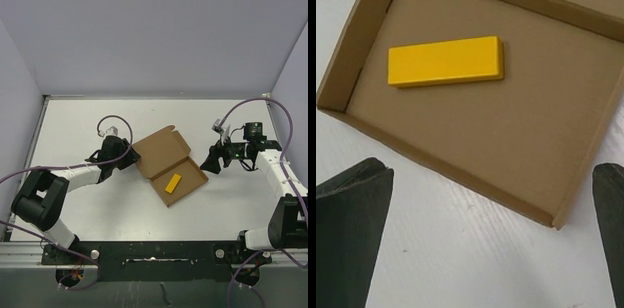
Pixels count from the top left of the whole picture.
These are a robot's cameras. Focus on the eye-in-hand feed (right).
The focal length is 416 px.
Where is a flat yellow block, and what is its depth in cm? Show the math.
Location: (445, 61)
Endpoints: (444, 41), (447, 83)
Span in pixels = sqrt((447 - 444)^2 + (83 - 41)^2) = 42 px
Actual span: about 3.1 cm
Distance = focal length * actual span / span in pixels = 416 * 3.1 / 42 = 30.7 cm
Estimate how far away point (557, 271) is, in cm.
27.7
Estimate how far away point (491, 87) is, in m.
0.305
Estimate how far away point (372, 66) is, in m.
0.336
